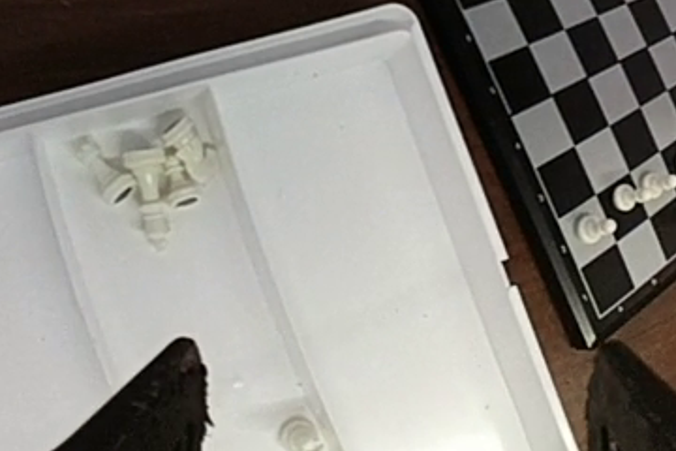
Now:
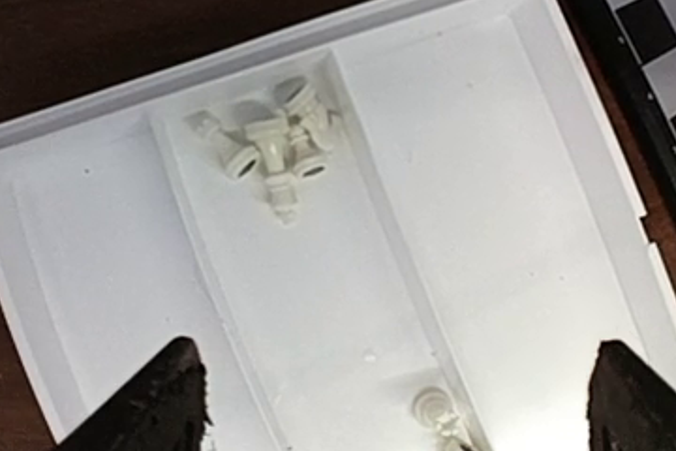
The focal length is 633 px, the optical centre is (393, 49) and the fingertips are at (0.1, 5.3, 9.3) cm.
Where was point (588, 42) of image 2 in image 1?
[460, 90]
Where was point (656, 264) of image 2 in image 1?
[517, 307]
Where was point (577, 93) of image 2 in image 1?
[446, 141]
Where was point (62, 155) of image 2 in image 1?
out of view
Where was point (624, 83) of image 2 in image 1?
[493, 131]
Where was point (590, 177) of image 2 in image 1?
[456, 221]
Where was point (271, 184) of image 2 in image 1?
[146, 212]
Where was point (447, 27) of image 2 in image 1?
[323, 70]
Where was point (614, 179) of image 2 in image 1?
[479, 224]
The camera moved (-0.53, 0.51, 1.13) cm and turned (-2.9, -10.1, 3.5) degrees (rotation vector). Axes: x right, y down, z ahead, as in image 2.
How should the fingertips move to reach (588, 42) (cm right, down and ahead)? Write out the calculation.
In image 1: (460, 90)
Lens distortion: too large to triangulate
Estimated depth ≈ 32.8 cm
Right of the camera ≈ 10.4 cm
Down from the camera ≈ -0.4 cm
Offset = (right, down, depth) − fingertips = (10.4, -0.4, 32.8) − (0.1, 5.3, 9.3) = (10.3, -5.7, 23.5) cm
Would the fingertips close on that exact spot? no
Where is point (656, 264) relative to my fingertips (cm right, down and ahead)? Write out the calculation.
In image 1: (517, 307)
Lens distortion: too large to triangulate
Estimated depth ≈ 25.9 cm
Right of the camera ≈ 11.9 cm
Down from the camera ≈ 9.7 cm
Offset = (right, down, depth) − fingertips = (11.9, 9.7, 25.9) − (0.1, 5.3, 9.3) = (11.8, 4.4, 16.6) cm
Would the fingertips close on that exact spot? no
